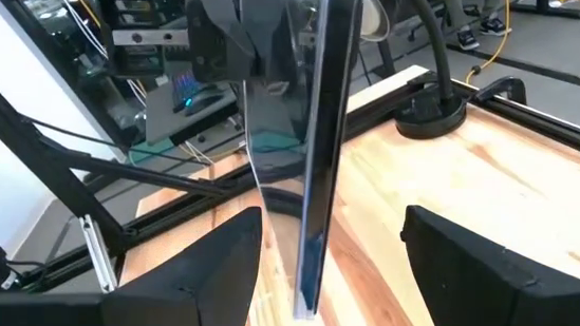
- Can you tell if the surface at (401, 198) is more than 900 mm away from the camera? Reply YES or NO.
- NO
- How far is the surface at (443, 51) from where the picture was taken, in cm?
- 56.1 cm
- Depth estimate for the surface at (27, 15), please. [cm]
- 297.0 cm
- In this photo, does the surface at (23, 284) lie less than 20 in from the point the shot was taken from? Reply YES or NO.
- NO
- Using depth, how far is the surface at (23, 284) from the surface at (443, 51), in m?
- 0.903 m
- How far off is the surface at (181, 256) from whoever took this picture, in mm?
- 72 mm
